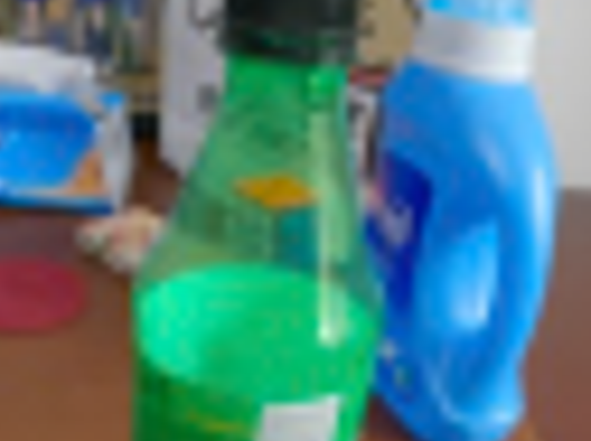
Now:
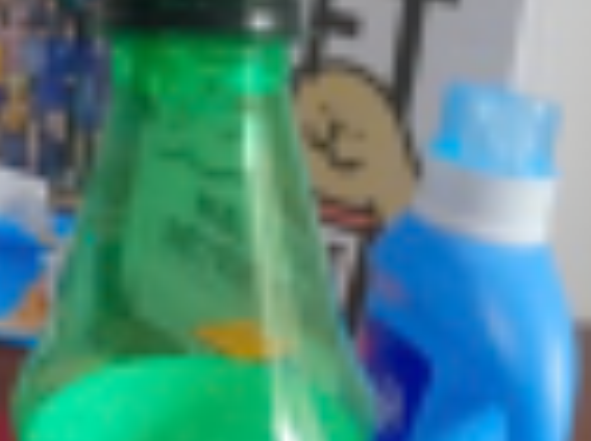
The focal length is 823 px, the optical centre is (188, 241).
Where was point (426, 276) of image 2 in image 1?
[428, 112]
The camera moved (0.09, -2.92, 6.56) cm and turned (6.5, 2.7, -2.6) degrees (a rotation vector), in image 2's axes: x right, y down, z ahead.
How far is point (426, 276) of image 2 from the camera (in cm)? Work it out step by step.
In image 1: (428, 112)
Lens distortion: too large to triangulate
Estimated depth ≈ 33.0 cm
